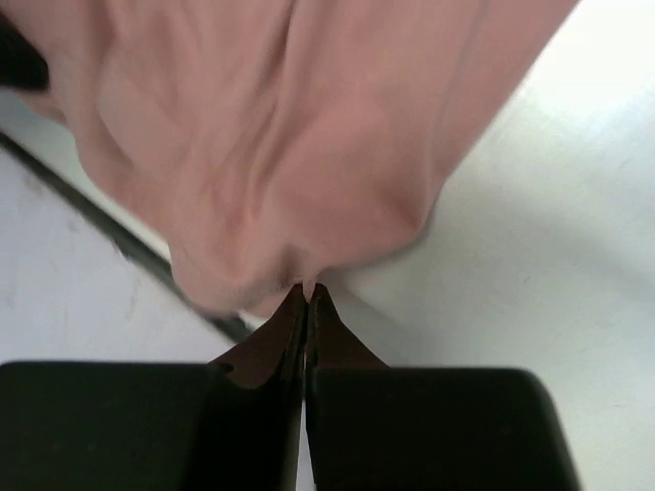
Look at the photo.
> In this image, which is closer: pixel (117, 129) or the dark strip @ (123, 240)?
pixel (117, 129)
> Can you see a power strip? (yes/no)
no
